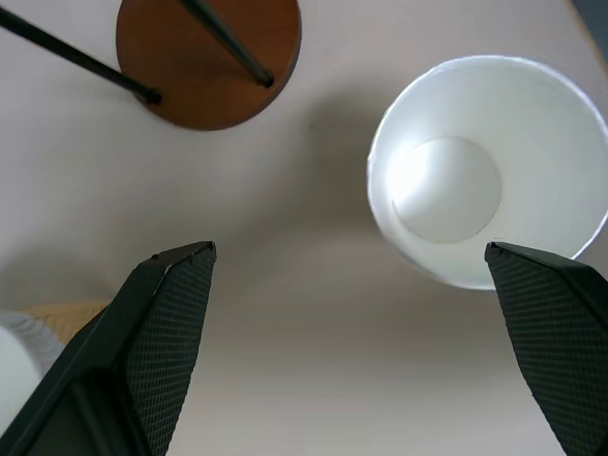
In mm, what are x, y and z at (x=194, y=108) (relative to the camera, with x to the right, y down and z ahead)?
(-61, -67, 228)

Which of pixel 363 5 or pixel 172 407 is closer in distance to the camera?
pixel 172 407

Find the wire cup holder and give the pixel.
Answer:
(208, 51)

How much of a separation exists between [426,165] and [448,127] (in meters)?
0.023

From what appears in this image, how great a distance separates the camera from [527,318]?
8.6 centimetres

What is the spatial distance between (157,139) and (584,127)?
20.7cm

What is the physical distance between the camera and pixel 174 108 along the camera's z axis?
23.0 centimetres

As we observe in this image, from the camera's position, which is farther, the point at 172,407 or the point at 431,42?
the point at 431,42

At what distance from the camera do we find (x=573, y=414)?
71 mm

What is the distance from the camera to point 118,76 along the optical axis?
0.193 metres

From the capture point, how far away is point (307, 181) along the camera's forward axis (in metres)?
0.225

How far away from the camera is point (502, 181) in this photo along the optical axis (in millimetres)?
207

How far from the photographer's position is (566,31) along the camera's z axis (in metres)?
0.203

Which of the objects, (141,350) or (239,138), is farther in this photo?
(239,138)

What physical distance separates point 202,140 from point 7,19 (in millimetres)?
110

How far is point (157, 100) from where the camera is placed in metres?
0.228

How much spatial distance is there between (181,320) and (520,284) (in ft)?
0.236

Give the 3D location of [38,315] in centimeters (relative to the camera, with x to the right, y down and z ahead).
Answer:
(-11.6, 3.8, 17.7)
